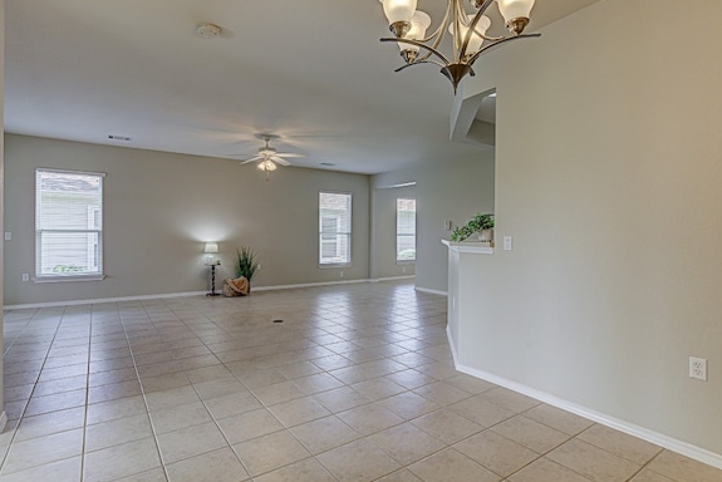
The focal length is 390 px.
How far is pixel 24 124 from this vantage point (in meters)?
5.25

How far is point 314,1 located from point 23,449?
10.3 ft

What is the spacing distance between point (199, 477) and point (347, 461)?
0.75 meters

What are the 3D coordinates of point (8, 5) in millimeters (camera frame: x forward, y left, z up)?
(2484, 2337, 1558)

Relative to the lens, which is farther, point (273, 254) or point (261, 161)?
point (273, 254)

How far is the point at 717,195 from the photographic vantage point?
212 cm

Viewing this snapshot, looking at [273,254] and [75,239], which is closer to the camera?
[75,239]

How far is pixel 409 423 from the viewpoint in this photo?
250cm

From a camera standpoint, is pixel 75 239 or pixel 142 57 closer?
pixel 142 57

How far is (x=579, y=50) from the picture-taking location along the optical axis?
2.67 meters

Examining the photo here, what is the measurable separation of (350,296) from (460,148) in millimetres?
3361

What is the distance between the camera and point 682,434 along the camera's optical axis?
2246 mm

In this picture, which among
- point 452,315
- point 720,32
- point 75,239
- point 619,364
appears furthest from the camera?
point 75,239

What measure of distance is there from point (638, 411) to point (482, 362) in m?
1.11

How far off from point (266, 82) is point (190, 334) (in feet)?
9.85

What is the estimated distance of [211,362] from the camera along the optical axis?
360 centimetres

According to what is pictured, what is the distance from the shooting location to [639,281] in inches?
94.5

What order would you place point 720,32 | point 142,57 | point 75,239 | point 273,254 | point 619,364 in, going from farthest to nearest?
1. point 273,254
2. point 75,239
3. point 142,57
4. point 619,364
5. point 720,32

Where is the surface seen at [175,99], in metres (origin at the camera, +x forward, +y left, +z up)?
(4.27, 2.08, 1.58)

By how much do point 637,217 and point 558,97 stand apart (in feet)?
3.25

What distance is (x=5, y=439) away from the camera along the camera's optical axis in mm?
2181

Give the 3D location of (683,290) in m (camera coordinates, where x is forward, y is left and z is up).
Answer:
(2.23, -1.79, -0.28)

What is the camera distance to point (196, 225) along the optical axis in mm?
7390
